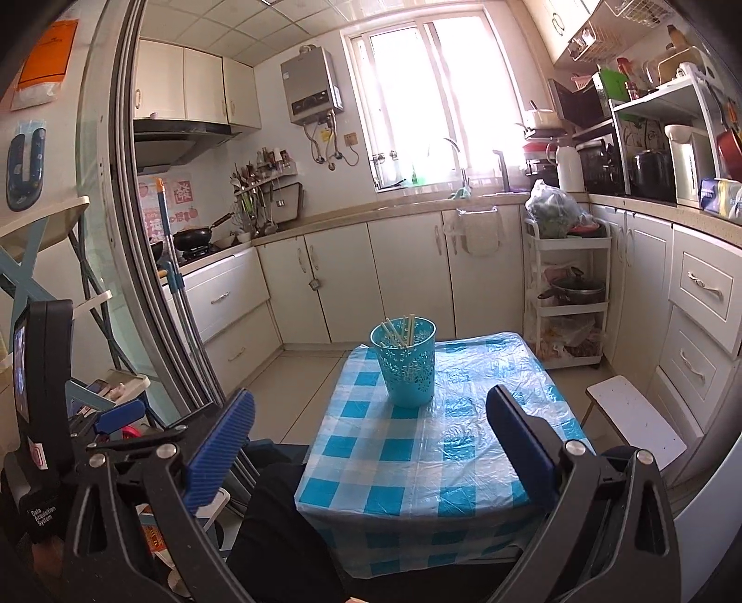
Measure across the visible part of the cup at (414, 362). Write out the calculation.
Physical size ≈ 10.6 cm
Edge pixels: (380, 370), (434, 358)
Apparent size = √((434 - 380)² + (370 - 358)²) = 55 px
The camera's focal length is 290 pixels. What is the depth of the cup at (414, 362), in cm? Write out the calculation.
Distance = focal length · physical size / apparent size = 290 · 10.6 / 55 = 55.9 cm
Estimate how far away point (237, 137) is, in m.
1.787
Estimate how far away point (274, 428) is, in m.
1.180
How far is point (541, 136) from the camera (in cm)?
111.7
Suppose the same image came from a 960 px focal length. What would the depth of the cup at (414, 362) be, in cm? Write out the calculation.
Distance = focal length · physical size / apparent size = 960 · 10.6 / 55 = 185.0 cm
